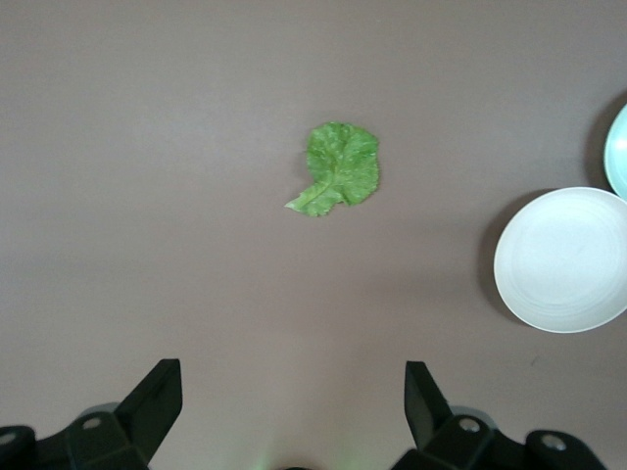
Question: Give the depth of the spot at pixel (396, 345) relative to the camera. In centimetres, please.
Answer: 64.4 centimetres

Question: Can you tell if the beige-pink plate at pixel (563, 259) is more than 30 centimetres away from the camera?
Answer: yes

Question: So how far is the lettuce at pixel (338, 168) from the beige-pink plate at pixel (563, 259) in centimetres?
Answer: 38.1 centimetres

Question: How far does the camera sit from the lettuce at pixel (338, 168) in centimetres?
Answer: 59.2 centimetres

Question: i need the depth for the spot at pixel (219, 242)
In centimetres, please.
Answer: 63.6 centimetres

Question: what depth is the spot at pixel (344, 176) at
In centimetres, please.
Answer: 59.5 centimetres

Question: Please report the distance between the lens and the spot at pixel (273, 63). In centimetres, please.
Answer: 58.0 centimetres

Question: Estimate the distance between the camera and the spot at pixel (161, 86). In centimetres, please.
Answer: 59.9 centimetres

